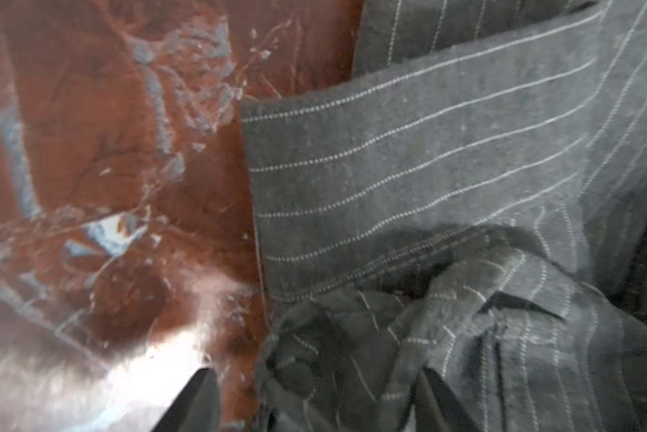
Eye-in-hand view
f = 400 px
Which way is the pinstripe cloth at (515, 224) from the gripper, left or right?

Right

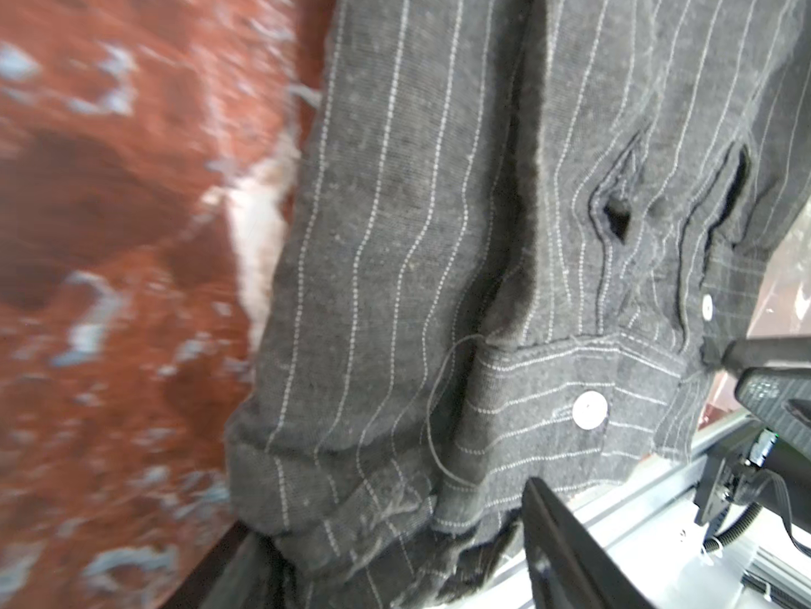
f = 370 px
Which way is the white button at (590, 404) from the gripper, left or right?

Right

